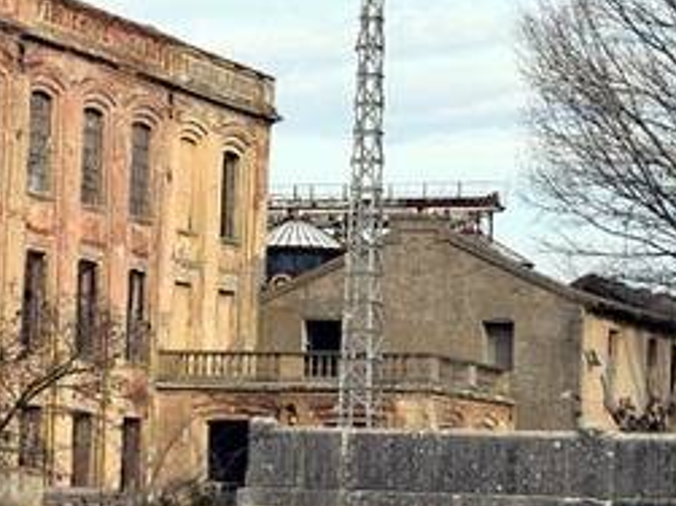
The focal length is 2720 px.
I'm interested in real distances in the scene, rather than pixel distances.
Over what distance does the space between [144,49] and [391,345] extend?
8414 millimetres

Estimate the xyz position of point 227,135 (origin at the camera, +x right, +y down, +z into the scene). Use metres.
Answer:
(-2.33, -2.47, 57.55)

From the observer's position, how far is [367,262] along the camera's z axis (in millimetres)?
46065

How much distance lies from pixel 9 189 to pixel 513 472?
18.6 meters

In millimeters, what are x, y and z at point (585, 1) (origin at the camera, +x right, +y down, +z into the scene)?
(3632, -3695, 40545)

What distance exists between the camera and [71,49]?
5131 centimetres

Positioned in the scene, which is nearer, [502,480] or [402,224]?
[502,480]

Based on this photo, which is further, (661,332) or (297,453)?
(661,332)

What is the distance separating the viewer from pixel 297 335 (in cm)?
5876

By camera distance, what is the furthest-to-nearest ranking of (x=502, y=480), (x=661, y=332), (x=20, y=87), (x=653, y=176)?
(x=661, y=332) → (x=20, y=87) → (x=653, y=176) → (x=502, y=480)

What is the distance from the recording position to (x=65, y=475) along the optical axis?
5142cm

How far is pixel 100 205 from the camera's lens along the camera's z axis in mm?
52919

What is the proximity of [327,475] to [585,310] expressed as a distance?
23.2m

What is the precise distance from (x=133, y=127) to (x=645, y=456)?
23.0 metres

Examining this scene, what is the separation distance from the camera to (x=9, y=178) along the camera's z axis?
49689 millimetres

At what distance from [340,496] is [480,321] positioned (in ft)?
75.7

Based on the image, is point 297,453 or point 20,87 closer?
point 297,453

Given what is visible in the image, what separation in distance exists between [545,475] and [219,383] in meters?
21.6

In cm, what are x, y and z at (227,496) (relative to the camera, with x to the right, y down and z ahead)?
(-154, 340, 3786)

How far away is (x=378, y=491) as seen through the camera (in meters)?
34.4

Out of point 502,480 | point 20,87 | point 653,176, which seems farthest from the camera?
point 20,87

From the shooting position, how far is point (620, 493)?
32.8m

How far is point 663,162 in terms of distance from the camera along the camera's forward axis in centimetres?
3978
